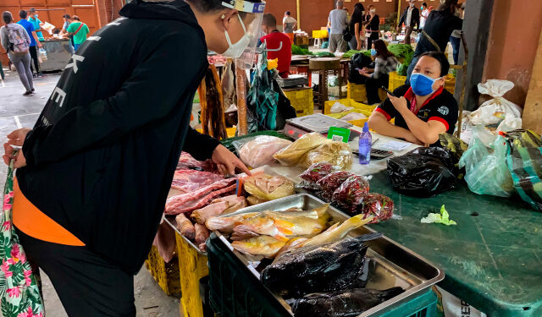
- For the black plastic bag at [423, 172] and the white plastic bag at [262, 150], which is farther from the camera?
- The white plastic bag.
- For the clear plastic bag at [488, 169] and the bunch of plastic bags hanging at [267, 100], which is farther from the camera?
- The bunch of plastic bags hanging.
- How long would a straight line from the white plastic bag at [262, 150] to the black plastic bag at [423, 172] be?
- 80 cm.
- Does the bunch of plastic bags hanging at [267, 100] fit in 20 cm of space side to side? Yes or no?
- No.
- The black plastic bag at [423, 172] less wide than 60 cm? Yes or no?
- Yes.
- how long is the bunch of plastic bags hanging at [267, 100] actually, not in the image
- 62 cm.
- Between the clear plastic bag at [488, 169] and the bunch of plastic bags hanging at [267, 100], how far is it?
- 198 cm.
